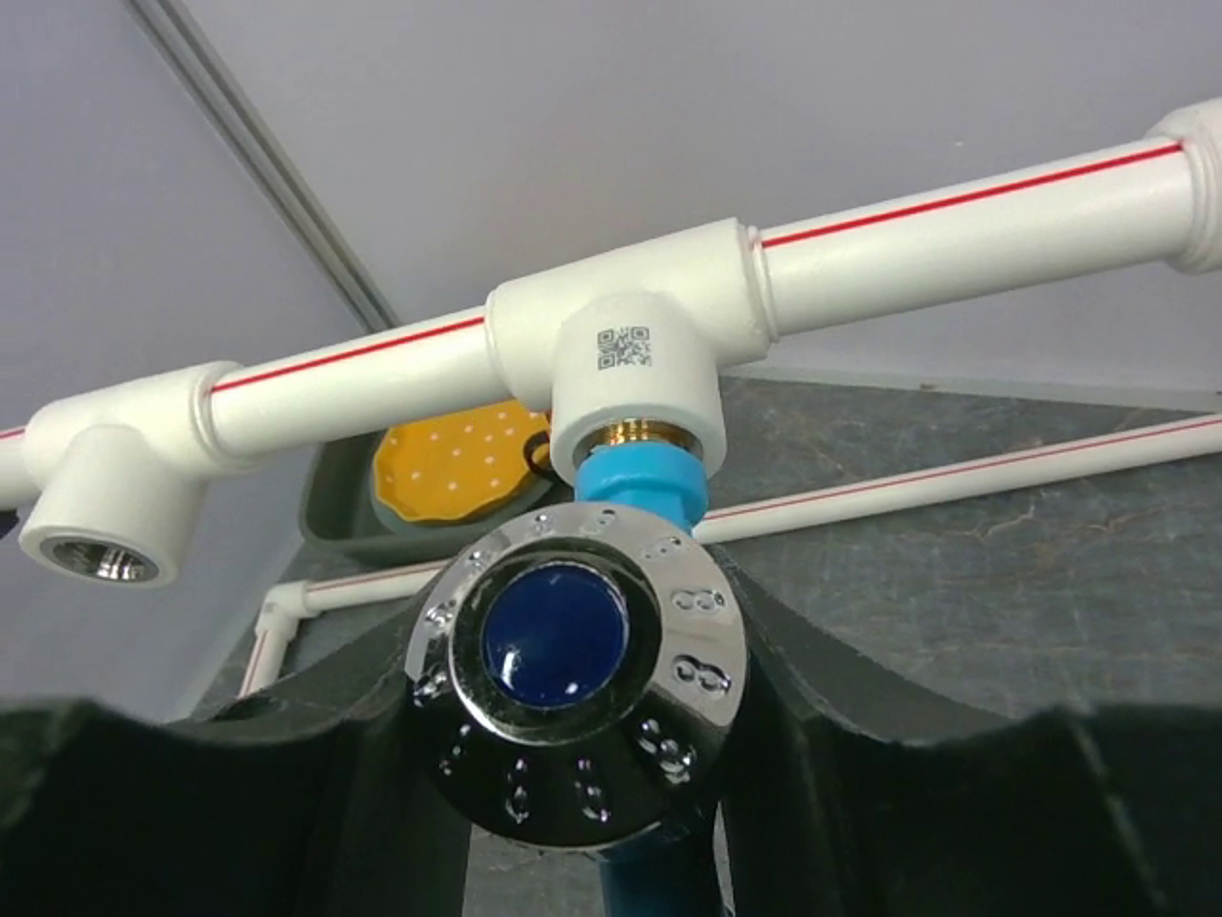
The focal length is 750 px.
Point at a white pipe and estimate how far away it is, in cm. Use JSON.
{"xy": [1114, 209], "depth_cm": 14.6}
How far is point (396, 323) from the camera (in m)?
0.88
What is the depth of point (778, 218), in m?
0.58
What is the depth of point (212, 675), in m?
0.72
